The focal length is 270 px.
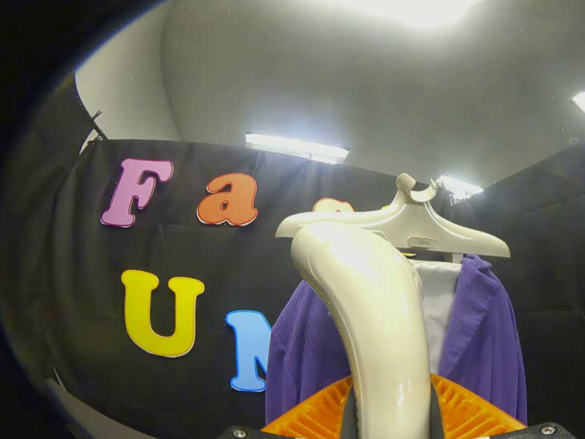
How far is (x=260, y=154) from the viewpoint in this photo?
3.632ft

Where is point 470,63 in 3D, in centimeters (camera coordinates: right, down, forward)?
(116.2, -151.3, 143.5)

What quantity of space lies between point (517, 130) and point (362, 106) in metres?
1.60

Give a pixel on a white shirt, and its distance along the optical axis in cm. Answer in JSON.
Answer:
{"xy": [438, 305], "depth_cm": 28.9}

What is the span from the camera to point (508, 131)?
1936 mm

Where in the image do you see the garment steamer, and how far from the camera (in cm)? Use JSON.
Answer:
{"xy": [376, 338], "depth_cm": 9.5}

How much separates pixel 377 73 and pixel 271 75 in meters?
0.87

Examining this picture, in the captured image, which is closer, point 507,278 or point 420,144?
point 507,278

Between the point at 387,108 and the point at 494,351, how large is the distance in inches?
97.75

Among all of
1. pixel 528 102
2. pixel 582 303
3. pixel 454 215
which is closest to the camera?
pixel 582 303

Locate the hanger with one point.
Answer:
[425, 228]

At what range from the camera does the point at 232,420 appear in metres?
0.58

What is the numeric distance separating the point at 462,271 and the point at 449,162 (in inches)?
118.23

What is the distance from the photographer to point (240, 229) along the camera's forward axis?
0.92 metres

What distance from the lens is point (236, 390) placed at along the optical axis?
644 millimetres

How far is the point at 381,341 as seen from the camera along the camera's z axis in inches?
3.69

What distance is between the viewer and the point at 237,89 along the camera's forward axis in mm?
2172

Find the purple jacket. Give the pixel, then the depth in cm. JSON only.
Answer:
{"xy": [483, 338], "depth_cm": 24.6}

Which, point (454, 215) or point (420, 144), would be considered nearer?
point (454, 215)

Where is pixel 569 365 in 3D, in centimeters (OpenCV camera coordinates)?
(69.0, 43.6, 30.4)

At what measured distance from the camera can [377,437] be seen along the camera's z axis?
0.07m
